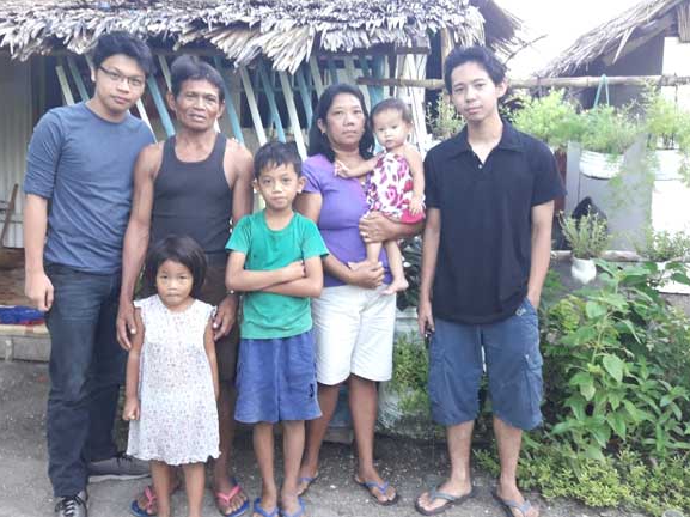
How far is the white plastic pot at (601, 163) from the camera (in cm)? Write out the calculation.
Edge pixels: (579, 162), (620, 168)
Physical span ~ 22.7 cm
Span in the image = sqrt((620 - 579)**2 + (168 - 162)**2) = 41 px
Focal length ~ 650 px
Distance = focal length * physical span / span in the image = 650 * 22.7 / 41 = 359.9 cm
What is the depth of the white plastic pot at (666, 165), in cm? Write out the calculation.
Edge pixels: (668, 149), (668, 180)
Physical span ~ 16.3 cm
Span in the image = 180 - 149 = 31 px
Distance = focal length * physical span / span in the image = 650 * 16.3 / 31 = 341.8 cm
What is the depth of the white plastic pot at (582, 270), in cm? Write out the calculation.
Edge pixels: (583, 258), (583, 284)
Physical span ~ 13.9 cm
Span in the image = 284 - 258 = 26 px
Distance = focal length * physical span / span in the image = 650 * 13.9 / 26 = 347.5 cm
